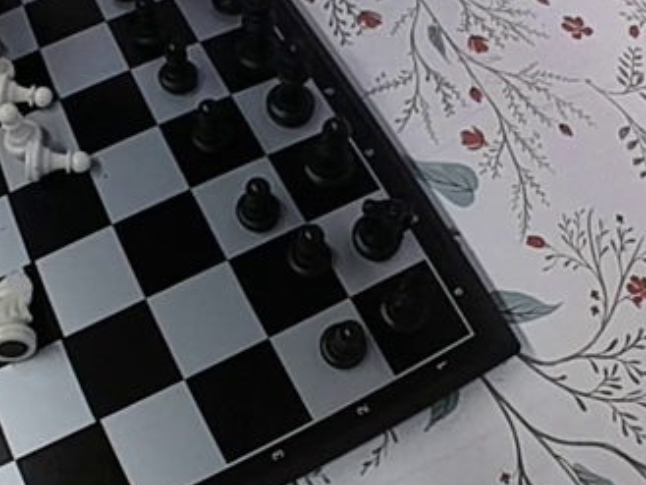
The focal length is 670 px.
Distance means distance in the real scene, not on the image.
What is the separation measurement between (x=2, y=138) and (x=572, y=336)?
0.239m

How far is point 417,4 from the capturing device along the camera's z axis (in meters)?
0.311

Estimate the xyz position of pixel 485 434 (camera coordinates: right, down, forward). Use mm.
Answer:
(59, 69, 231)

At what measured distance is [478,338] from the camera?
0.751ft

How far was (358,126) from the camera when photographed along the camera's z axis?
259 mm

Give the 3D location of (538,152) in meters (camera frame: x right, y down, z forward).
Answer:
(0.095, -0.040, 0.282)

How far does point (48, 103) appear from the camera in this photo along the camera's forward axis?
24.9 cm

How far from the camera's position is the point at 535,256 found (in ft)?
0.859

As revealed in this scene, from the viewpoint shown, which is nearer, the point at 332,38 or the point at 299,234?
the point at 299,234

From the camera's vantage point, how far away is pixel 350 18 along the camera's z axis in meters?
0.303

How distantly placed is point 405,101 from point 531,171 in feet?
0.205

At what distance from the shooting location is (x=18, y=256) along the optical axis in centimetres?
22.5

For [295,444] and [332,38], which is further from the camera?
[332,38]

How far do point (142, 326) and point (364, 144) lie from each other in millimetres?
108

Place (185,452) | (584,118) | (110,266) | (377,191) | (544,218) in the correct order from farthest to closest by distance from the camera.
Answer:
(584,118)
(544,218)
(377,191)
(110,266)
(185,452)

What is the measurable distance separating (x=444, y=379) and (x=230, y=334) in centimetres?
7.4

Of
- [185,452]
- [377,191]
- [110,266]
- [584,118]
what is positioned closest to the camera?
[185,452]

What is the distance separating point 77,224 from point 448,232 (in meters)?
0.136

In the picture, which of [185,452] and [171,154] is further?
[171,154]

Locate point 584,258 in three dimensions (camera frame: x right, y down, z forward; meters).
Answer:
(0.108, 0.006, 0.264)

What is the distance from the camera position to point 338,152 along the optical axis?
246 mm

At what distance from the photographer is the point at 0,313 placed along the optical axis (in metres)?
0.205
